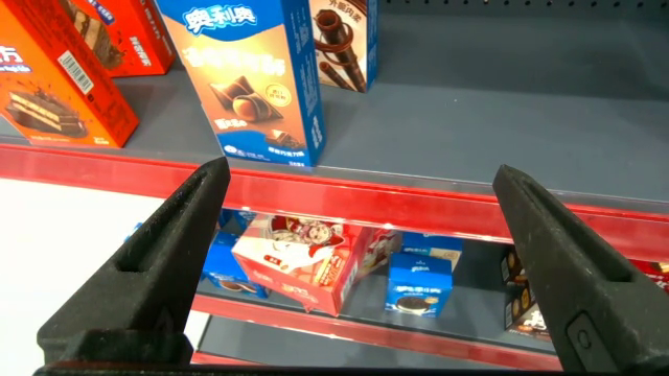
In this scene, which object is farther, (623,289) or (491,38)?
(491,38)

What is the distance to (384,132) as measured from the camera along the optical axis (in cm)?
31.2

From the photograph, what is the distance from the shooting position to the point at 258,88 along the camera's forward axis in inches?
9.08

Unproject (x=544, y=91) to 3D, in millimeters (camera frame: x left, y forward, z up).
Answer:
(-207, 335, 99)

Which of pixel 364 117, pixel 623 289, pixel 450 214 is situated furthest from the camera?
pixel 364 117

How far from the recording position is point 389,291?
54.7 cm

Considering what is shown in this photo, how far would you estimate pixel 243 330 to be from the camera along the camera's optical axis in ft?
3.230

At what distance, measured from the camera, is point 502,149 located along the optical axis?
0.956ft

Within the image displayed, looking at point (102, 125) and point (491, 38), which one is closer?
point (102, 125)

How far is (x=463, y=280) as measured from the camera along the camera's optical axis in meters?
0.634

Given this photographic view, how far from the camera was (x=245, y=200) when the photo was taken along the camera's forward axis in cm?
30.3

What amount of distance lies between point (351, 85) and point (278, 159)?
0.390 feet

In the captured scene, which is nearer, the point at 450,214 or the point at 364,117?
the point at 450,214

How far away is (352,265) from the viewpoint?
45.8 centimetres

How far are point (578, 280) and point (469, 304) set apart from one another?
589mm

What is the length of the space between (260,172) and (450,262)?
1.214 feet

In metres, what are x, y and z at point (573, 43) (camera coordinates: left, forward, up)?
(-0.269, 0.381, 0.167)

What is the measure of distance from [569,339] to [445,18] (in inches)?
17.26

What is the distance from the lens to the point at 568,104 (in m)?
0.321

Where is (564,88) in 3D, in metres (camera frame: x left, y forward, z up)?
(-0.229, 0.336, 0.103)

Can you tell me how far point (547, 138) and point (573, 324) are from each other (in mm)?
262

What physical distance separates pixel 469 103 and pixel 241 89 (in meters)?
0.216

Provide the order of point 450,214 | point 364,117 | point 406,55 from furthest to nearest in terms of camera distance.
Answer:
point 406,55 → point 364,117 → point 450,214
